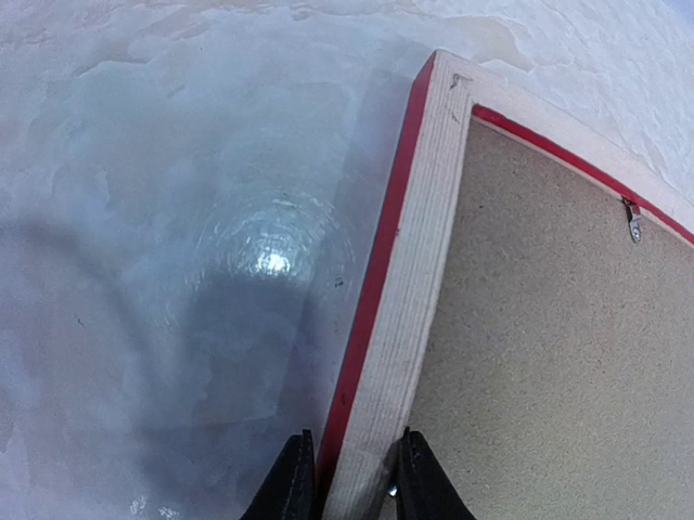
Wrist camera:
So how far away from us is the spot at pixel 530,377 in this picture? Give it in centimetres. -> Looks like 11.1 centimeters.
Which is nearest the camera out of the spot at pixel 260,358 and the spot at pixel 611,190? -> Pretty sure it's the spot at pixel 260,358.
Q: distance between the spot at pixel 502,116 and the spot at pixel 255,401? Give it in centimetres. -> It comes to 11.7 centimeters.
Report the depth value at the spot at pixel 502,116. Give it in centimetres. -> 11.3 centimeters or so.
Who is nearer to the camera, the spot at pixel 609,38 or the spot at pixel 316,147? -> That would be the spot at pixel 316,147.
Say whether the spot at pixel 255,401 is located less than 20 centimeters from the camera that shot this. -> Yes.
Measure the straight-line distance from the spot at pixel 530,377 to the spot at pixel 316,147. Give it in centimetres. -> The distance is about 10.0 centimeters.
